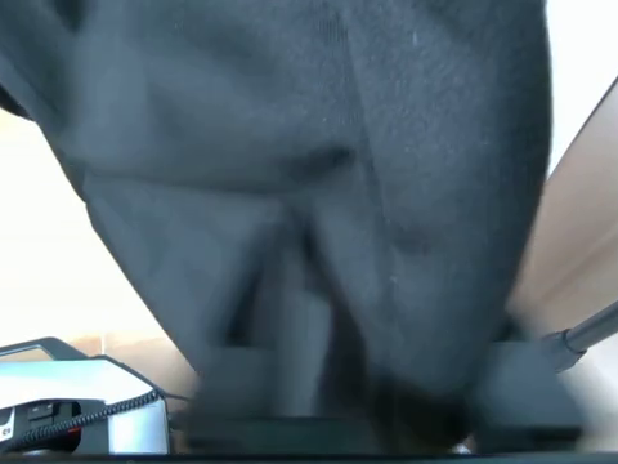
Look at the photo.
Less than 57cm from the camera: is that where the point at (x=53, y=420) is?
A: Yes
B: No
B
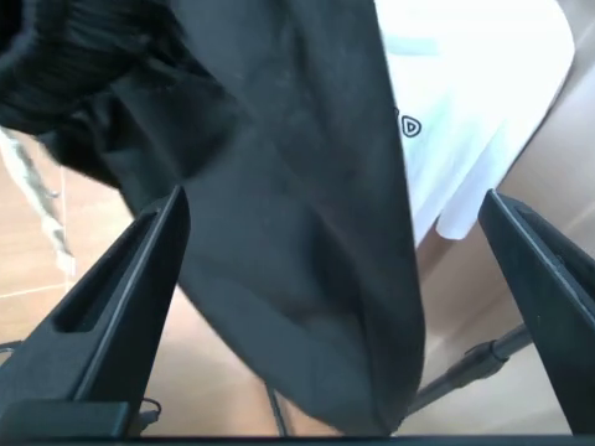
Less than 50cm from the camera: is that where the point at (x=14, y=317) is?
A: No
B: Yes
A
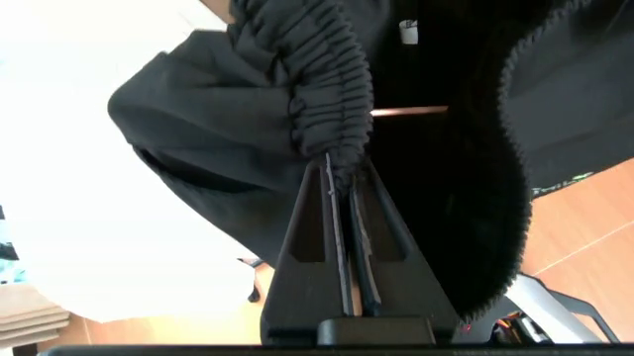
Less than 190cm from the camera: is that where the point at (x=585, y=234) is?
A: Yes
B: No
A
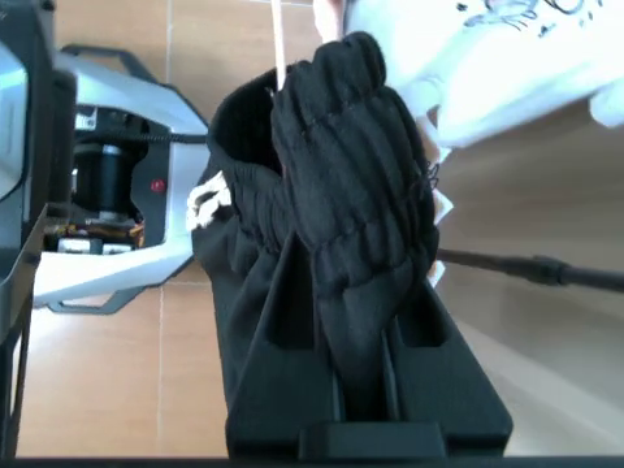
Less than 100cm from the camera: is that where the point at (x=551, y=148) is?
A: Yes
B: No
A
